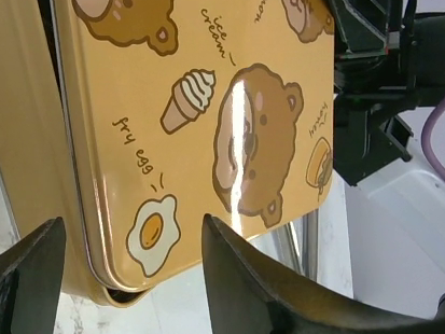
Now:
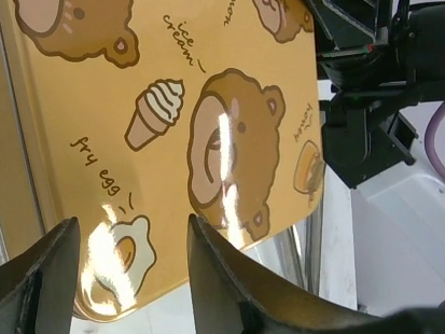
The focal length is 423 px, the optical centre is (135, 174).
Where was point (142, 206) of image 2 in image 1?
moved
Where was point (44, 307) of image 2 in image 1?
on the gripper
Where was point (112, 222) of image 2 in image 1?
moved
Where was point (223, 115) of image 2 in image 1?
moved
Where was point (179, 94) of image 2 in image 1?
moved
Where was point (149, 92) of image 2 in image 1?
moved
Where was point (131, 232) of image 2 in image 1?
moved
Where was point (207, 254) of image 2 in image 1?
on the gripper
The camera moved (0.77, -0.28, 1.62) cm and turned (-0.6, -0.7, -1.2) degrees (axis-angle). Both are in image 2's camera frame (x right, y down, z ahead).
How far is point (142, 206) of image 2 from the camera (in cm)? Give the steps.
Match in image 1: it moved, so can't triangulate
Depth by eye ~ 18.6 cm
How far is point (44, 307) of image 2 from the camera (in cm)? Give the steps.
Match in image 1: it moves with the camera, so can't triangulate
Depth by eye ~ 9.6 cm
